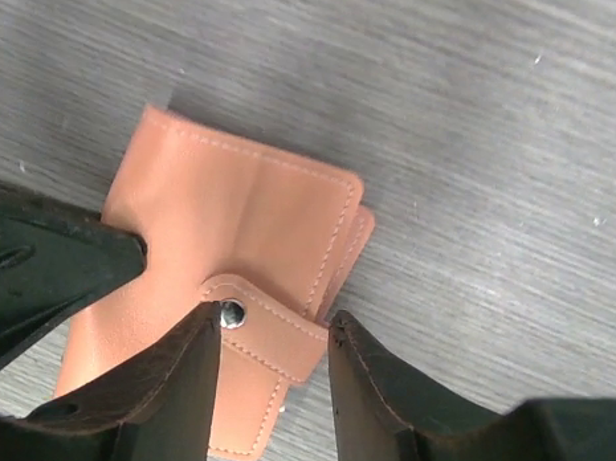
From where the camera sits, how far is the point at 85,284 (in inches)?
5.66

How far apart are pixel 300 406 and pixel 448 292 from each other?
6.7 centimetres

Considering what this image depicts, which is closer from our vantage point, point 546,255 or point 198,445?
point 198,445

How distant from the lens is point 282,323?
16.0 centimetres

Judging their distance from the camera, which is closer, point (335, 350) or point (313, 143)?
point (335, 350)

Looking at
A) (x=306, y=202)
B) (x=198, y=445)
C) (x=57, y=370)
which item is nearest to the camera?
(x=198, y=445)

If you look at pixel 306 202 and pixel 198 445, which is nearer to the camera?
pixel 198 445

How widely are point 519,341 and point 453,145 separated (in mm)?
69

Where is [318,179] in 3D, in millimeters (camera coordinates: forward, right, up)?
(154, 3, 15)

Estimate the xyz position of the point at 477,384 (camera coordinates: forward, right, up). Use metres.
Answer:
(0.179, 0.058, -0.053)

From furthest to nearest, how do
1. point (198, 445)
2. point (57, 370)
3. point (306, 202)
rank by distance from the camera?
point (57, 370)
point (306, 202)
point (198, 445)

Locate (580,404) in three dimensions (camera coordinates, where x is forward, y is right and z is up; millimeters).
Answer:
(35, 19, -12)

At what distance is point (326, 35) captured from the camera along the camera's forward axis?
161 mm

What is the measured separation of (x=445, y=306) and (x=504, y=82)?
0.237 ft

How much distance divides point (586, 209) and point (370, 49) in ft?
0.273

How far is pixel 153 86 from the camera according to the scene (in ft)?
0.553

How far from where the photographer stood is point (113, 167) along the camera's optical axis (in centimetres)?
17.5

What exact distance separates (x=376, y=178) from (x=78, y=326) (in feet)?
0.349

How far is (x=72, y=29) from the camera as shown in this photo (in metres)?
0.167

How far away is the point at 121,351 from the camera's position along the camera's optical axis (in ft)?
0.529

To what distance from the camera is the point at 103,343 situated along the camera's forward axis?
0.161 m

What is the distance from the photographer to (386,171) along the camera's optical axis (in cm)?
16.8

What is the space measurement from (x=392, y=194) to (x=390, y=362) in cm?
7.8
